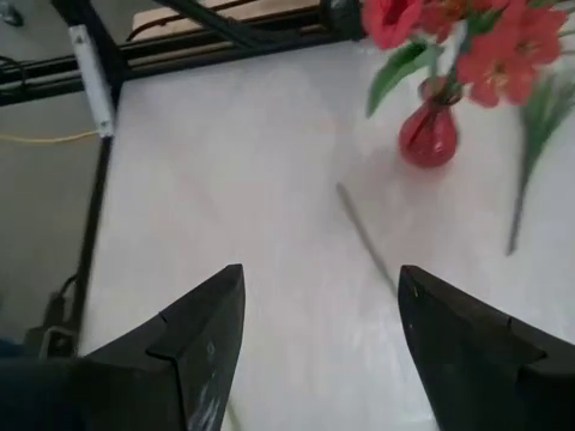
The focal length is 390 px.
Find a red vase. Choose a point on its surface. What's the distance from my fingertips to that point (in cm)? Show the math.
Where the fingertips would meet: at (325, 282), depth ≈ 10.9 cm
Red vase: at (428, 143), depth ≈ 43.6 cm
Ahead = object depth - fingertip depth = 43.6 - 10.9 = 32.7 cm
Right of the fingertips ≈ 14.8 cm
Down from the fingertips ≈ -10.2 cm
Distance = sqrt(ahead^2 + right^2 + down^2) = sqrt(32.7^2 + 14.8^2 + (-10.2)^2) = 37.3 cm
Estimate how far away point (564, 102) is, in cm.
48.1
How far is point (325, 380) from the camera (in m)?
0.38
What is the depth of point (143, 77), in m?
0.62
